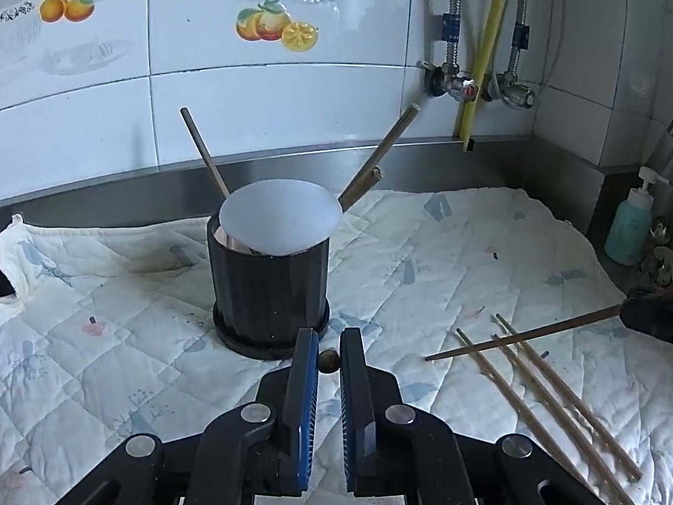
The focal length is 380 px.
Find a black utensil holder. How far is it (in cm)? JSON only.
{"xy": [264, 296], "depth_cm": 30.0}
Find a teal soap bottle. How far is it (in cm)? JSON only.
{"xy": [631, 224], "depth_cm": 47.3}
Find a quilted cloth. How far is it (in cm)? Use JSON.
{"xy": [103, 346], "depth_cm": 31.3}
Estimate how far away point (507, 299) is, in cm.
41.3
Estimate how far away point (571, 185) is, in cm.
58.9
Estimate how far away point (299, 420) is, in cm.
8.0
